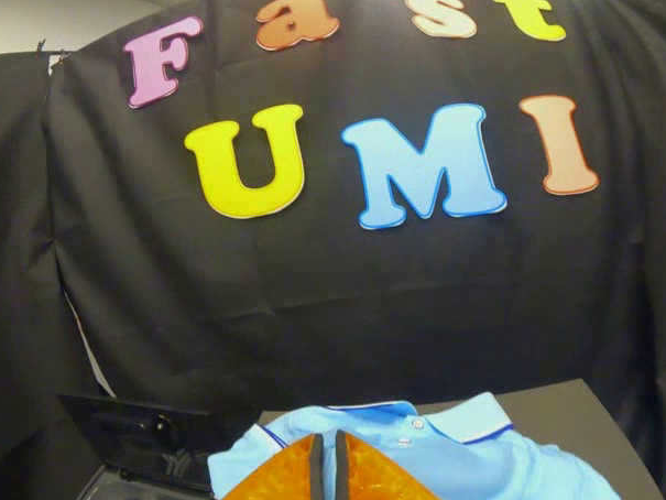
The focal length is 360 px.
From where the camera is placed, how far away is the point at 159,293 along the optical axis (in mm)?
867

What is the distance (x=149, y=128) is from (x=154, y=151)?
9.1cm

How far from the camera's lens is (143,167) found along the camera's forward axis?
828 mm

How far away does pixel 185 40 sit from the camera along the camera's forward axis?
807 millimetres

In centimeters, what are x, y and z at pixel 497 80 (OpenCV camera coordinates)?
(39.5, -49.2, 70.9)

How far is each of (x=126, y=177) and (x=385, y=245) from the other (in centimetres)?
72.0

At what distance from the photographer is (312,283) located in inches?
33.70

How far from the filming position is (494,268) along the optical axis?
30.88 inches

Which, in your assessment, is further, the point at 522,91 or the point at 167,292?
the point at 167,292

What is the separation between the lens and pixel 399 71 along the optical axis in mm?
760

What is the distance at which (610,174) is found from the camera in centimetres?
67.1

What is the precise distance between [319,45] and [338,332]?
862 millimetres

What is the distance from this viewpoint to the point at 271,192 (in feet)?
2.781

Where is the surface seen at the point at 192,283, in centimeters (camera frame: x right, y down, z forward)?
(-36.4, 9.3, 86.3)

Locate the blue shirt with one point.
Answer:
(492, 479)

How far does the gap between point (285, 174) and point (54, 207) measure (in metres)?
0.735
